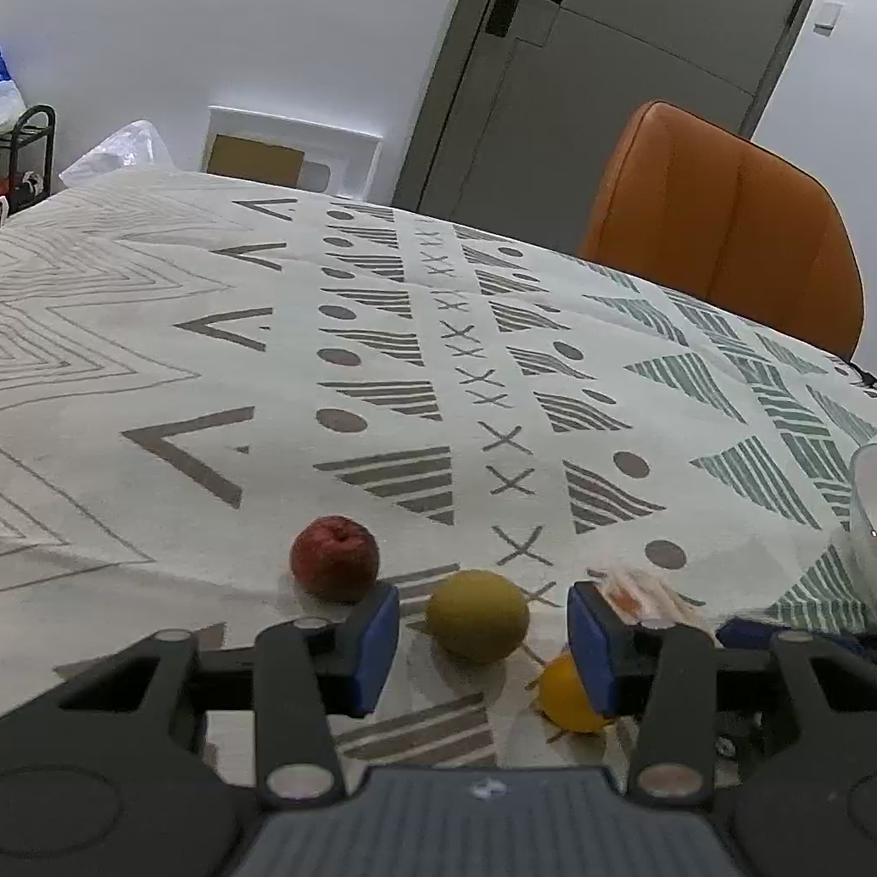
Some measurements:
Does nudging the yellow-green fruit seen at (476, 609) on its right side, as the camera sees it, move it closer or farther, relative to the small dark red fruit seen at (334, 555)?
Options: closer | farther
closer
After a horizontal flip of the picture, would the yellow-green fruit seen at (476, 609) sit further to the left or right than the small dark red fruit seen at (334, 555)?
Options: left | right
left
